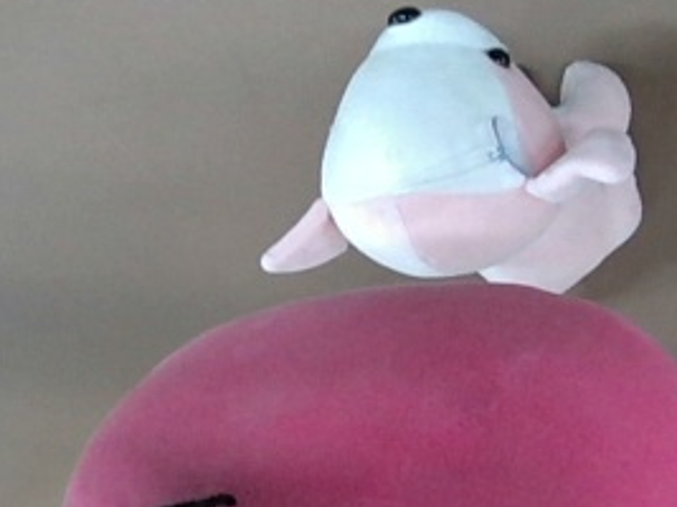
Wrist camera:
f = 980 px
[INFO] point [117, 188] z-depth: 71.7 centimetres
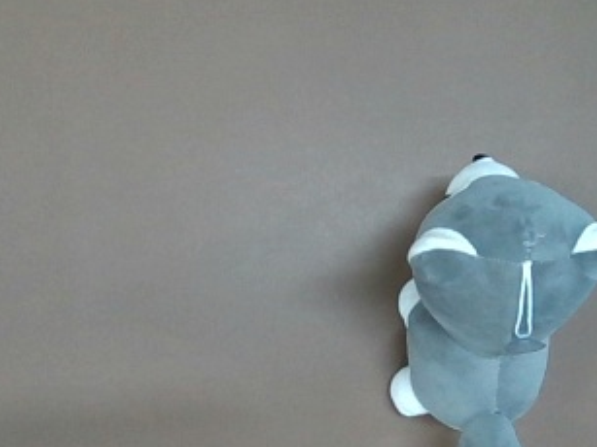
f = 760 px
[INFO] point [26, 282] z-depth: 59.0 centimetres
